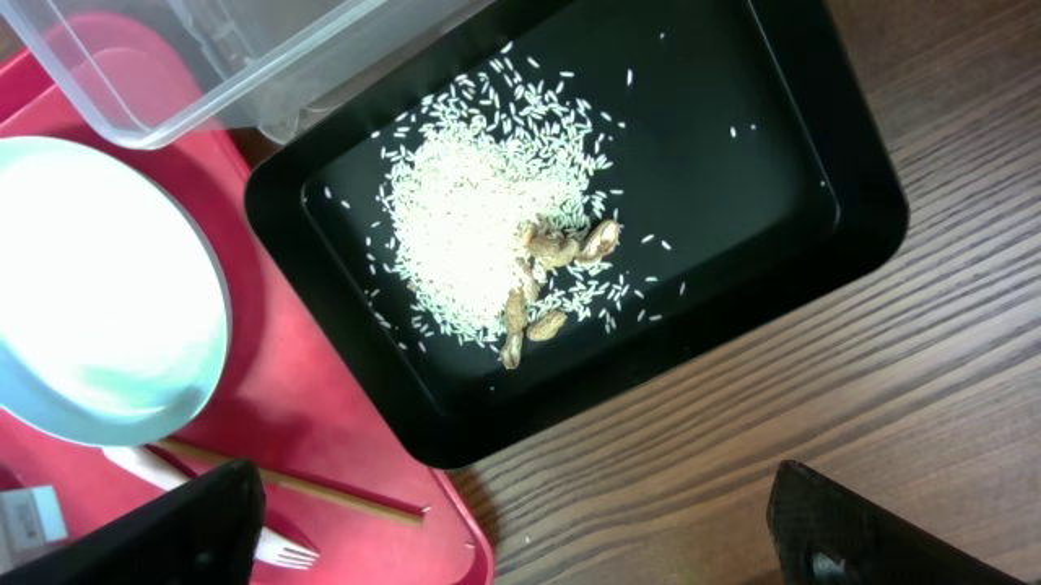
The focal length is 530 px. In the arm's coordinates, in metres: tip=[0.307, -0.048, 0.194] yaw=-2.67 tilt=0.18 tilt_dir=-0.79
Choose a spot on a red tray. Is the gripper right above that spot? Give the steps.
Red tray: pixel (290, 416)
Spot straight below the gripper: (537, 265)
Error right in the image ≈ -0.156 m
Error up in the image ≈ -0.105 m
Image right, in the arm's axes = (cos(yaw), sin(yaw)) = (cos(-2.67), sin(-2.67)) = (-0.891, -0.454)
Image up, in the arm's axes = (-sin(yaw), cos(yaw)) = (0.454, -0.891)
Move = error right * image right + error up * image up = -0.156 * (-0.891, -0.454) + (-0.105) * (0.454, -0.891) = (0.091, 0.164) m
New position = tip + move = (0.307, -0.048) + (0.091, 0.164) = (0.398, 0.116) m
Length of the move = sqrt(0.091^2 + 0.164^2) = 0.188 m
Lined up (within 0.02 m)? 0.188 >= 0.02, so no
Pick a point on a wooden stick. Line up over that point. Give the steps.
Wooden stick: pixel (352, 502)
Spot straight below the gripper: (537, 265)
Error right in the image ≈ -0.120 m
Error up in the image ≈ -0.165 m
Image right, in the arm's axes = (cos(yaw), sin(yaw)) = (cos(-2.67), sin(-2.67)) = (-0.891, -0.454)
Image up, in the arm's axes = (-sin(yaw), cos(yaw)) = (0.454, -0.891)
Move = error right * image right + error up * image up = -0.120 * (-0.891, -0.454) + (-0.165) * (0.454, -0.891) = (0.032, 0.201) m
New position = tip + move = (0.307, -0.048) + (0.032, 0.201) = (0.339, 0.153) m
Length of the move = sqrt(0.032^2 + 0.201^2) = 0.204 m
Lined up already (within 0.02 m)? 0.204 >= 0.02, so no
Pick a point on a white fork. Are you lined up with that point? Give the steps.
White fork: pixel (283, 553)
Spot straight below the gripper: (537, 265)
Error right in the image ≈ -0.173 m
Error up in the image ≈ -0.211 m
Image right, in the arm's axes = (cos(yaw), sin(yaw)) = (cos(-2.67), sin(-2.67)) = (-0.891, -0.454)
Image up, in the arm's axes = (-sin(yaw), cos(yaw)) = (0.454, -0.891)
Move = error right * image right + error up * image up = -0.173 * (-0.891, -0.454) + (-0.211) * (0.454, -0.891) = (0.058, 0.267) m
New position = tip + move = (0.307, -0.048) + (0.058, 0.267) = (0.365, 0.219) m
Length of the move = sqrt(0.058^2 + 0.267^2) = 0.273 m
Lined up (within 0.02 m)? 0.273 >= 0.02, so no
